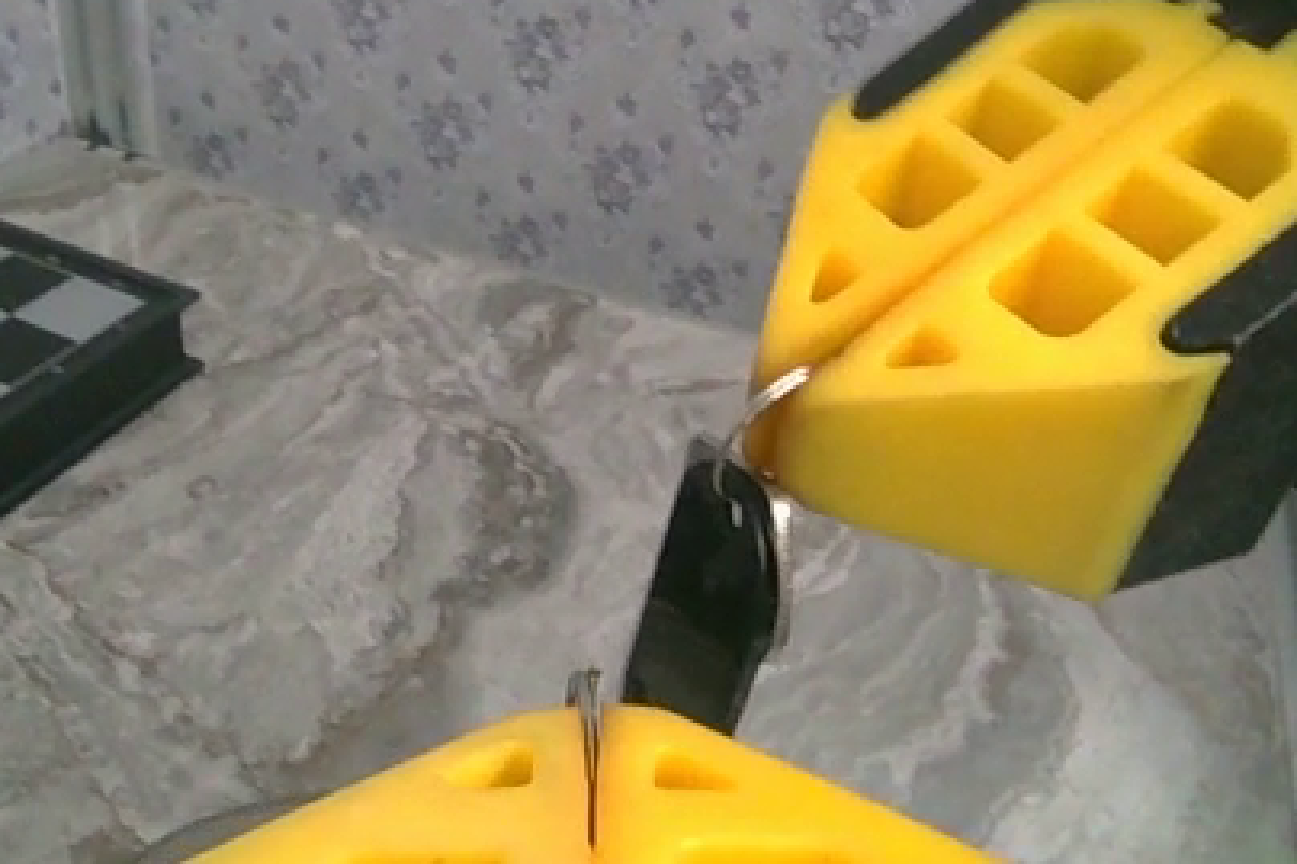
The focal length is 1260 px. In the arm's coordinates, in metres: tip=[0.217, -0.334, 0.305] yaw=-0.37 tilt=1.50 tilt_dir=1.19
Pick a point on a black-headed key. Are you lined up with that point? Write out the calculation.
Black-headed key: pixel (707, 595)
Where the gripper would land if it went straight down: below the picture
Gap right in the picture ≈ 0.015 m
Gap up in the picture ≈ 0.037 m
Picture right, in the arm's axes = (cos(yaw), sin(yaw)) = (cos(-0.37), sin(-0.37)) = (0.932, -0.362)
Picture up, in the arm's axes = (-sin(yaw), cos(yaw)) = (0.362, 0.932)
Move = gap right · picture right + gap up · picture up = 0.015 · (0.932, -0.362) + 0.037 · (0.362, 0.932) = (0.027, 0.029) m
New position = tip + move = (0.217, -0.334) + (0.027, 0.029) = (0.244, -0.305) m
Distance to move = √(0.027² + 0.029²) = 0.040 m
Lined up (within 0.02 m)? 0.040 ≥ 0.02, so no
